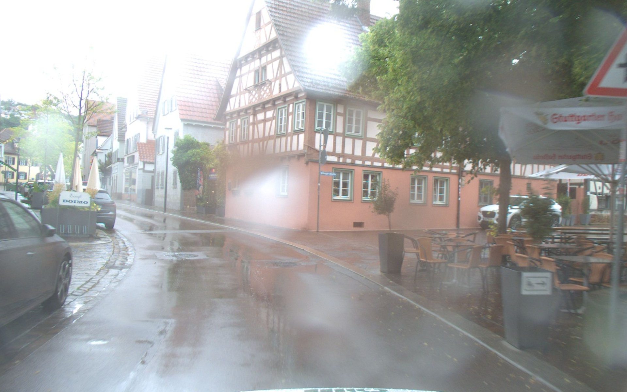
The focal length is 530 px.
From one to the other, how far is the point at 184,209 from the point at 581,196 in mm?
25043

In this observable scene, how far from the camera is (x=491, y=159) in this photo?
13181 millimetres

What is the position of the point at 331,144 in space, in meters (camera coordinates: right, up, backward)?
(0.56, 1.90, -21.87)

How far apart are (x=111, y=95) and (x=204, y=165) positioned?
1622 centimetres

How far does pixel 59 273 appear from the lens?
674cm

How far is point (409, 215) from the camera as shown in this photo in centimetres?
2402

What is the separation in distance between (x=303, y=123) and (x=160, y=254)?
34.5 ft

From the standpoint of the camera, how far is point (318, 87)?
70.3 ft

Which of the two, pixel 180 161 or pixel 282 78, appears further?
pixel 180 161

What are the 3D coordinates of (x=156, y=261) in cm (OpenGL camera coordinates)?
(-357, -145, -1163)

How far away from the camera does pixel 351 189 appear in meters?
22.5

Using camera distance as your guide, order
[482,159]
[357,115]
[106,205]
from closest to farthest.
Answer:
1. [482,159]
2. [106,205]
3. [357,115]

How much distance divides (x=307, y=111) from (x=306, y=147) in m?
1.39

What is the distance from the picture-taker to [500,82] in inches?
444

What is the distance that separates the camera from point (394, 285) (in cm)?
901

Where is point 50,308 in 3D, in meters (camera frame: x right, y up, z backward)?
(-3.46, -1.42, -6.79)

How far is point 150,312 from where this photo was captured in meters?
6.76

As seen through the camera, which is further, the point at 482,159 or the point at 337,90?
the point at 337,90

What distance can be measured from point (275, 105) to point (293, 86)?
1.87 metres

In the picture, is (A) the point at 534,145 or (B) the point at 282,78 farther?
(B) the point at 282,78

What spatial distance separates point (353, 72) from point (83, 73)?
332 inches

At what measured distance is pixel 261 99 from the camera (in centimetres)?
2481

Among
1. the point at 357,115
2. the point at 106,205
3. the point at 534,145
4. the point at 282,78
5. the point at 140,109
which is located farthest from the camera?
the point at 140,109
